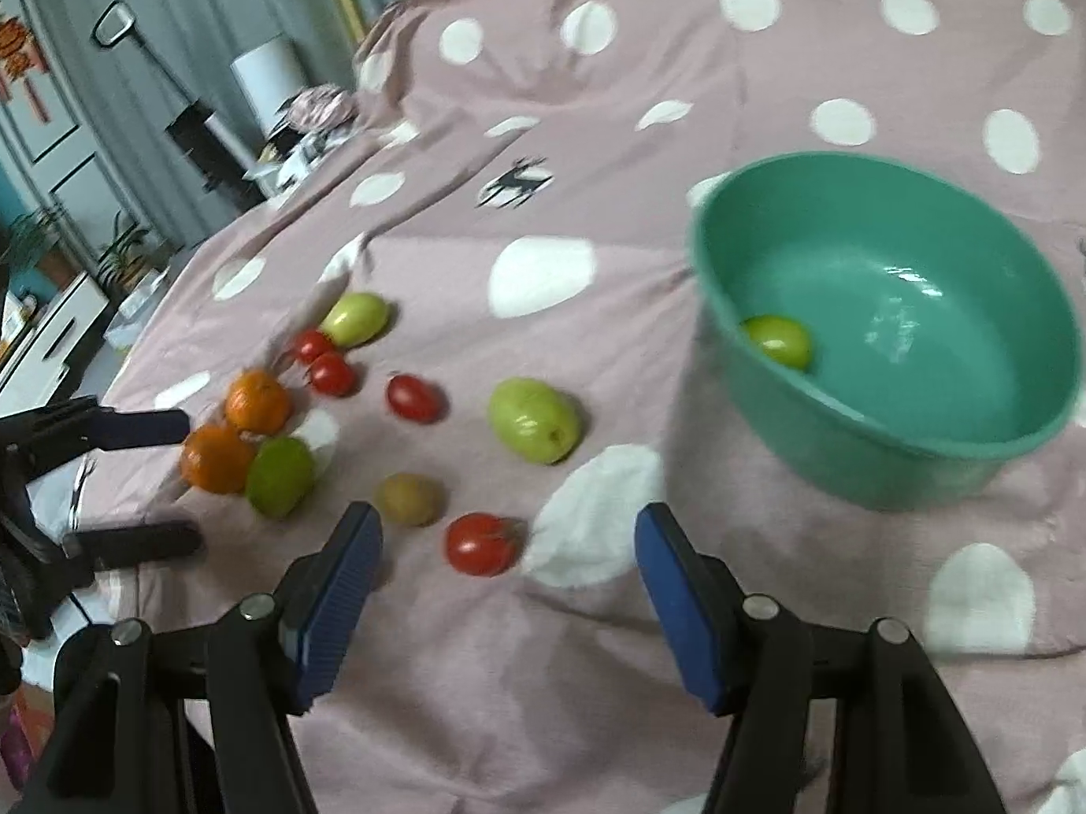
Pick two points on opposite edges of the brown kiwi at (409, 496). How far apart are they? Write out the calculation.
Actual size ~ 2.6 cm
Edge pixels: (409, 473), (409, 527)
Apparent size = 527 - 473 = 54 px
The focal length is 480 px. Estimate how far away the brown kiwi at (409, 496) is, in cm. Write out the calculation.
Distance from the camera = focal length * actual size / apparent size = 480 * 2.6 / 54 = 23.1 cm
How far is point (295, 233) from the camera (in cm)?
50.5
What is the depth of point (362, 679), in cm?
16.0
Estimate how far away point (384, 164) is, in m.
0.55
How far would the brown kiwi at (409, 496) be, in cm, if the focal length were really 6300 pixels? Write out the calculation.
Distance from the camera = focal length * actual size / apparent size = 6300 * 2.6 / 54 = 303.3 cm
